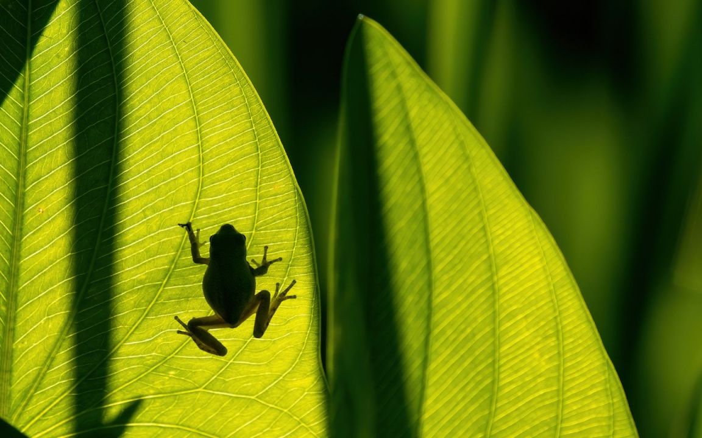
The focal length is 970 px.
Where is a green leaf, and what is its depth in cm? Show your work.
Pixel: (449, 278)
Opposite edges: (351, 37), (517, 435)
Size in pixels = √((517 − 351)² + (435 − 37)²) = 431 px
True size ≈ 11.3 cm
Distance = focal length × true size ÷ size in pixels = 970 × 11.3 ÷ 431 = 25.4 cm
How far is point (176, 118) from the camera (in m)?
0.26
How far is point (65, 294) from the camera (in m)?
0.26
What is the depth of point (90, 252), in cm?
26.3
